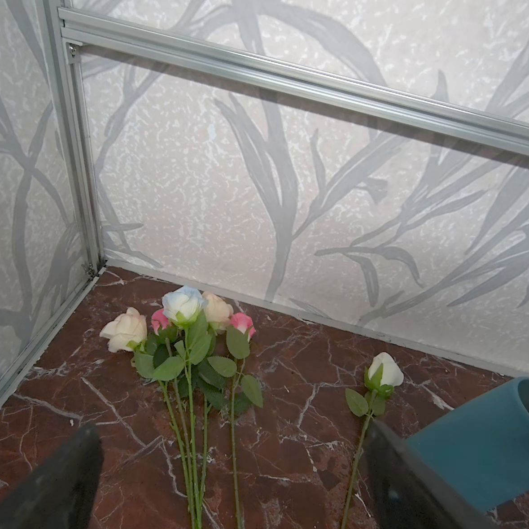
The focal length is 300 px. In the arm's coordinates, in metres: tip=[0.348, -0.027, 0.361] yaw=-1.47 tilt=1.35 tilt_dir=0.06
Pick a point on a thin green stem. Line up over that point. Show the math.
Thin green stem: pixel (355, 468)
Going straight down, the gripper lands: below the picture
Error right in the picture ≈ 0.250 m
Error up in the picture ≈ 0.123 m
Picture right, in the arm's axes = (cos(yaw), sin(yaw)) = (cos(-1.47), sin(-1.47)) = (0.101, -0.995)
Picture up, in the arm's axes = (-sin(yaw), cos(yaw)) = (0.995, 0.101)
Move = error right × picture right + error up × picture up = 0.250 × (0.101, -0.995) + 0.123 × (0.995, 0.101) = (0.148, -0.236) m
Goal = tip + move = (0.348, -0.027) + (0.148, -0.236) = (0.496, -0.263) m
Distance to move = √(0.148² + (-0.236)²) = 0.279 m
Lined up before the move (within 0.02 m)? 0.279 ≥ 0.02, so no
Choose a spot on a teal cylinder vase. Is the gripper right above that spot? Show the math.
Teal cylinder vase: pixel (513, 438)
Going straight down, the gripper lands: below the picture
Error right in the picture ≈ 0.316 m
Error up in the picture ≈ 0.088 m
Picture right, in the arm's axes = (cos(yaw), sin(yaw)) = (cos(-1.47), sin(-1.47)) = (0.101, -0.995)
Picture up, in the arm's axes = (-sin(yaw), cos(yaw)) = (0.995, 0.101)
Move = error right × picture right + error up × picture up = 0.316 × (0.101, -0.995) + 0.088 × (0.995, 0.101) = (0.119, -0.306) m
Goal = tip + move = (0.348, -0.027) + (0.119, -0.306) = (0.467, -0.333) m
Distance to move = √(0.119² + (-0.306)²) = 0.328 m
Lined up (within 0.02 m)? 0.328 ≥ 0.02, so no
